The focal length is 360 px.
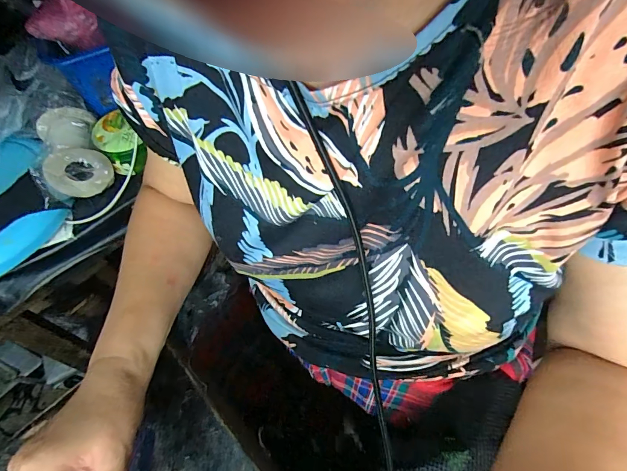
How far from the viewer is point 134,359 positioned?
0.276m

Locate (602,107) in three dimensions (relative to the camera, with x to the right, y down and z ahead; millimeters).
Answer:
(118, -52, 145)

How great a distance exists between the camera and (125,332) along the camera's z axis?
29.1 centimetres

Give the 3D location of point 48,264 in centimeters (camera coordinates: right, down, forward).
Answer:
(-39.1, 4.2, 52.6)

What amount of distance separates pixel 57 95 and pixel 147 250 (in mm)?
386

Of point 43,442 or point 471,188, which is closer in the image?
point 471,188

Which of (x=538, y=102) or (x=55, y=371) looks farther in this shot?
(x=55, y=371)

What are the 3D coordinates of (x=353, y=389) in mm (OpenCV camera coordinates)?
(44, 169, 391)

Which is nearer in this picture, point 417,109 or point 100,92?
point 417,109

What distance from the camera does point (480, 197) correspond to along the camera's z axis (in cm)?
17.1

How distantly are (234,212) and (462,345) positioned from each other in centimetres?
17.9

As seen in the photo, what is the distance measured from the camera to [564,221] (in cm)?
17.5

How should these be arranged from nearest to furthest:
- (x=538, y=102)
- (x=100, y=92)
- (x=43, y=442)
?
(x=538, y=102)
(x=43, y=442)
(x=100, y=92)

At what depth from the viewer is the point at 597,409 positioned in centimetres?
20.3

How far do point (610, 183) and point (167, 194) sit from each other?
348 millimetres

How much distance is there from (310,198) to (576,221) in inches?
5.34

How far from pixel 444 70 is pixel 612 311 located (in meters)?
0.169

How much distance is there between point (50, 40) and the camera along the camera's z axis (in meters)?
0.535

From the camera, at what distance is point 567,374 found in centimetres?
23.3

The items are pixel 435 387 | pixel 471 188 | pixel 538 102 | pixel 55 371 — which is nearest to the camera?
pixel 538 102

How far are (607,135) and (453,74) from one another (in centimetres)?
6.8

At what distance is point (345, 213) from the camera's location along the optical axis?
0.216 metres

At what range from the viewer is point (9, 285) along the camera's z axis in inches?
19.89
